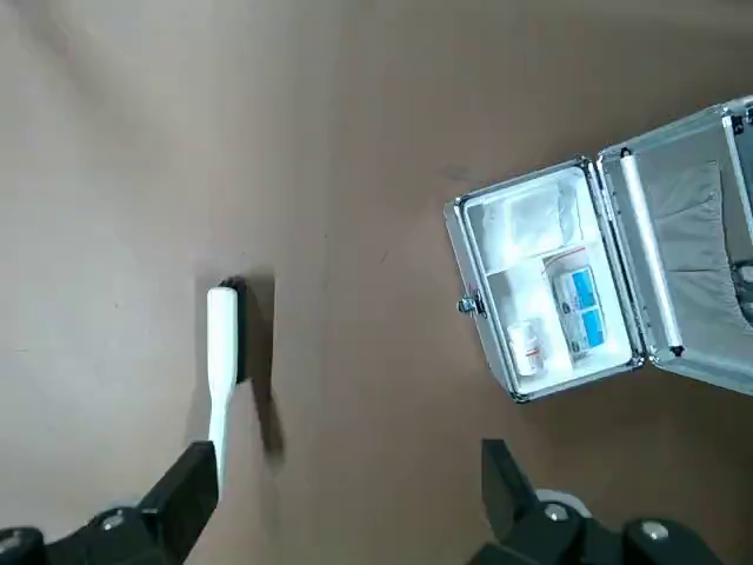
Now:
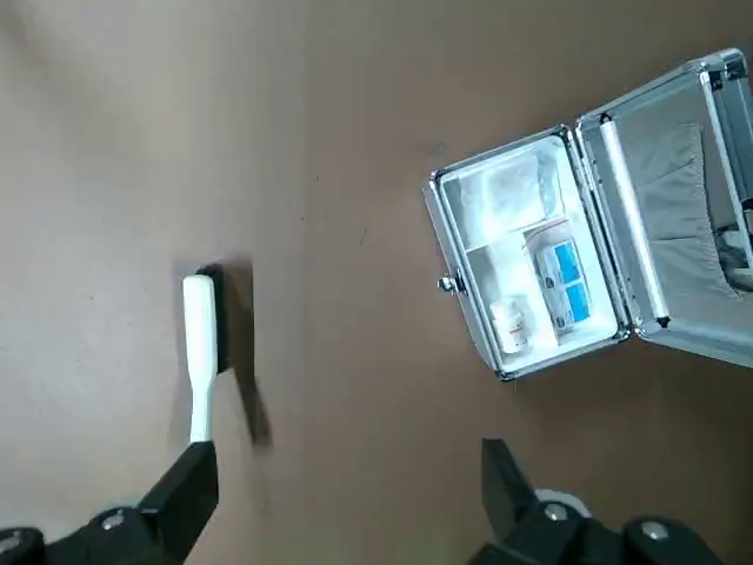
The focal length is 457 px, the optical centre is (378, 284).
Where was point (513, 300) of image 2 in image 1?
[530, 324]
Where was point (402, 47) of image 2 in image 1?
[429, 76]
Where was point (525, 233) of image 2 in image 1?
[544, 259]
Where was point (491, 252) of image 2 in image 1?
[510, 276]
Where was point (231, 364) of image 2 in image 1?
[249, 375]
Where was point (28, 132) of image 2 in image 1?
[67, 143]
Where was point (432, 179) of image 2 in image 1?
[457, 204]
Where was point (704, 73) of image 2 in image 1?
[726, 117]
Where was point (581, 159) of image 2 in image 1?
[601, 190]
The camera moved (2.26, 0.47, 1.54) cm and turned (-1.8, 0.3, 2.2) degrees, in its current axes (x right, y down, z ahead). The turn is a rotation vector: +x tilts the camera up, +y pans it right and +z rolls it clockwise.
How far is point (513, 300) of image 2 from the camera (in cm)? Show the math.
In image 1: (530, 324)
Lens distortion: small
Corrected for the turn = (530, 324) rotated by (1.8, -0.3, -2.2) degrees = (528, 304)
Shift in x = 528 − 513 = 15 px
Pixels from centre = 528 − 378 = 150 px
Depth = (focal length × move right − pixels from centre × move ahead) ÷ shift = (457 × 2.26 − 150 × 1.54) ÷ 15 = (1032.82 − 231) ÷ 15 = 801.82 ÷ 15 = 53.5 cm
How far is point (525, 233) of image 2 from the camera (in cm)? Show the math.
In image 1: (544, 259)
Lens distortion: small
Corrected for the turn = (544, 259) rotated by (1.8, -0.3, -2.2) degrees = (540, 238)
Shift in x = 540 − 525 = 15 px
Pixels from centre = 540 − 378 = 162 px
Depth = (focal length × move right − pixels from centre × move ahead) ÷ shift = (457 × 2.26 − 162 × 1.54) ÷ 15 = (1032.82 − 249.48) ÷ 15 = 783.34 ÷ 15 = 52.2 cm
